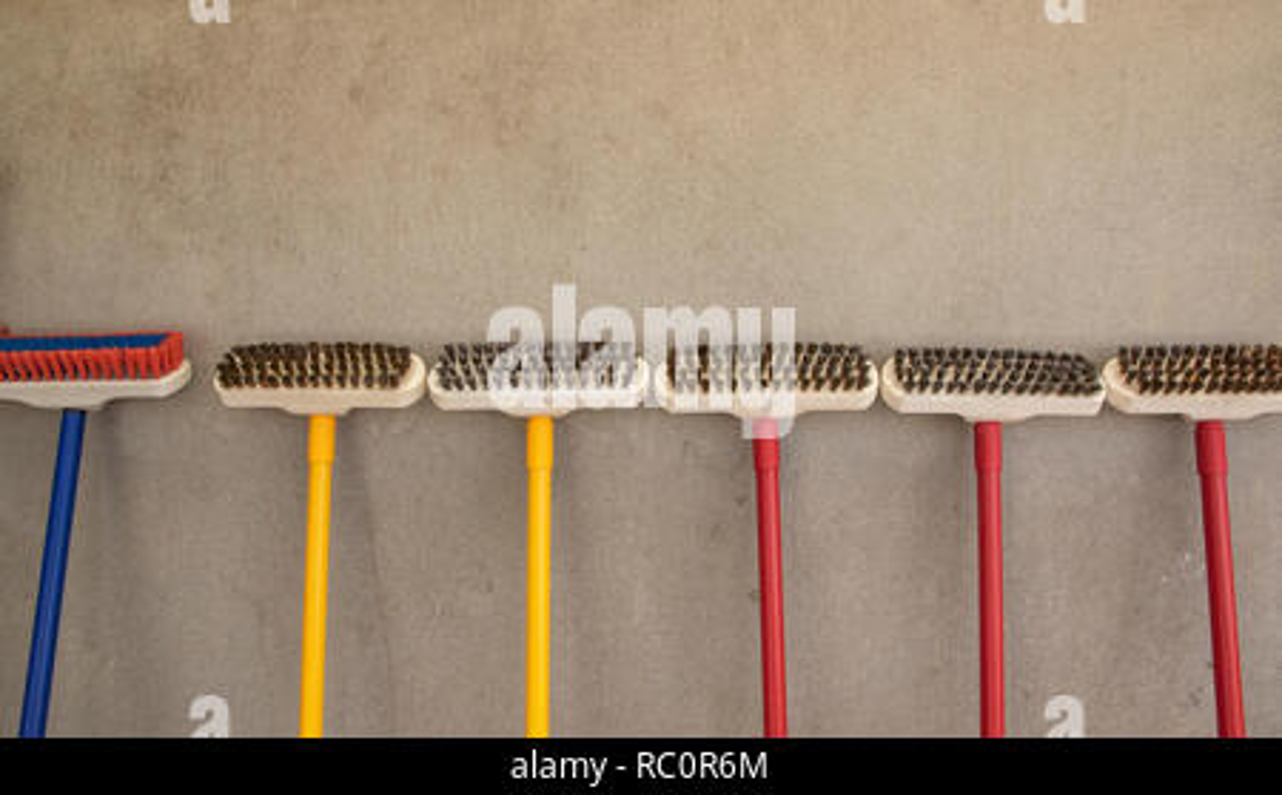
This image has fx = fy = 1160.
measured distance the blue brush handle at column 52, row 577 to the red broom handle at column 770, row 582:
0.9 m.
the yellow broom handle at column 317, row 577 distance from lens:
1.4 m.
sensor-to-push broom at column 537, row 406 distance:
1.4 m.
